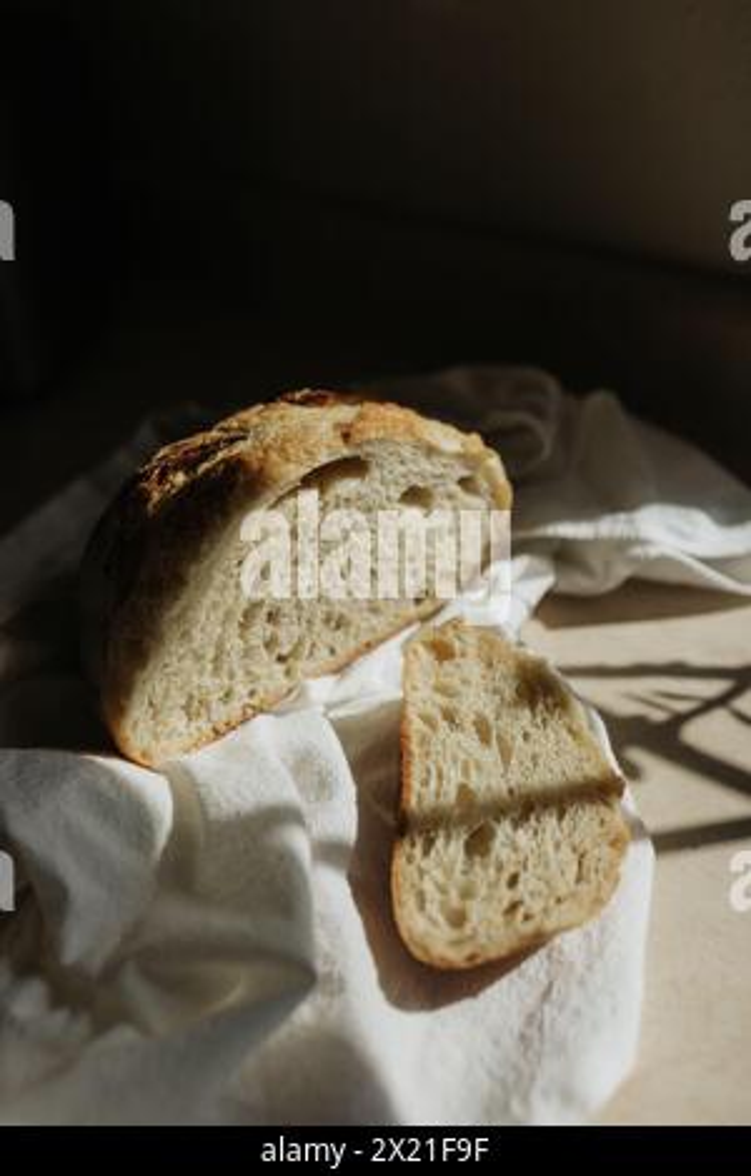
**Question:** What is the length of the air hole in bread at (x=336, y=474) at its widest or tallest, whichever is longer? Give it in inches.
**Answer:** 1.3 in

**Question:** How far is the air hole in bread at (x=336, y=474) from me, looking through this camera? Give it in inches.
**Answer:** 32.7 in

